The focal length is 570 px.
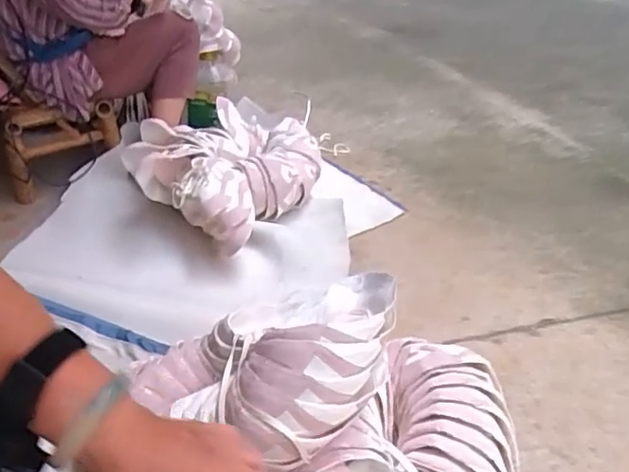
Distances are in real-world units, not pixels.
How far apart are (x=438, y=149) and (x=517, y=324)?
79.2 cm

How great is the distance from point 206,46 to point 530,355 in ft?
3.733

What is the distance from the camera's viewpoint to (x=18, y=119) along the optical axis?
1344 mm

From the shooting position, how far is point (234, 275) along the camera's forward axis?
124.5 cm

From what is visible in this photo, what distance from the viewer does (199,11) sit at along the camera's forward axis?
5.000ft

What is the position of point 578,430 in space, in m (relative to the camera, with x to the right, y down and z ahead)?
(0.426, 0.315, 0.939)

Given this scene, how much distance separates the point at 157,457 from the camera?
0.326 m

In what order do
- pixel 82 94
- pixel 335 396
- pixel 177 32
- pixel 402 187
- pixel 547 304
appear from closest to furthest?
pixel 335 396, pixel 547 304, pixel 82 94, pixel 177 32, pixel 402 187

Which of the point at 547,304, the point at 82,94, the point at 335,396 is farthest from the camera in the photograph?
the point at 82,94

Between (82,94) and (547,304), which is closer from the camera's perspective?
(547,304)

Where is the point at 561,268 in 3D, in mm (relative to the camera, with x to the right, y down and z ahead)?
(563, 75, 1325)

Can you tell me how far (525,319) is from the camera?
117.3cm

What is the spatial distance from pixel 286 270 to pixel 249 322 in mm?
355

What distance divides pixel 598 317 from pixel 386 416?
60.7cm

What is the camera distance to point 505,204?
161.9 cm

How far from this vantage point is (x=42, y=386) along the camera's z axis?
0.307 meters

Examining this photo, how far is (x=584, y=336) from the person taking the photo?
114.3cm

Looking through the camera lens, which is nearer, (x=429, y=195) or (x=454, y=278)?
(x=454, y=278)

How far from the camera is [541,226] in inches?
59.76

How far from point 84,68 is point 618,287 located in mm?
1326

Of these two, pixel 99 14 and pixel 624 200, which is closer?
pixel 99 14

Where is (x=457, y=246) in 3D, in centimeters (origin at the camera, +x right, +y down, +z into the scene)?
(34.9, 2.7, 140.9)

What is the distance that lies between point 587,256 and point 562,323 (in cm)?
28.4
